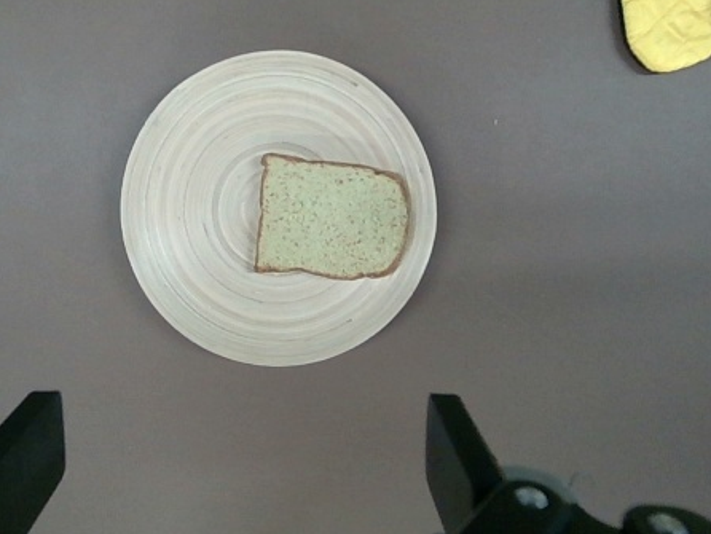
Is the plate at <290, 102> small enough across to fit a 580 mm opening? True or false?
True
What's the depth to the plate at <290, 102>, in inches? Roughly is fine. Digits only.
24
